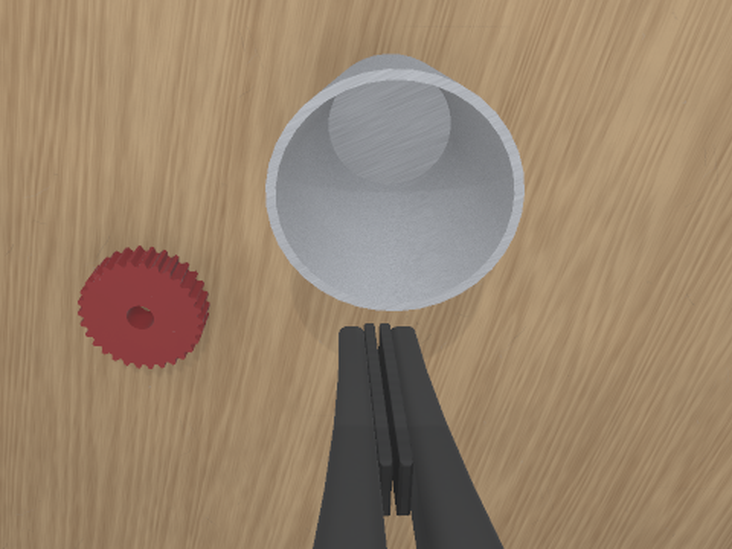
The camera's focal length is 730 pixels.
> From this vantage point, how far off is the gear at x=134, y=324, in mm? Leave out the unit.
318
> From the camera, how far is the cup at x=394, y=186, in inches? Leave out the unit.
11.6
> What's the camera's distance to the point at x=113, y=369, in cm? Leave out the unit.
34.6
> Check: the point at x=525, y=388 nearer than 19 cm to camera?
no
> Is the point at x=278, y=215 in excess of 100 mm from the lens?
yes
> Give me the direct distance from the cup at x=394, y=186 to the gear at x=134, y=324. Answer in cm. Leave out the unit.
12.9
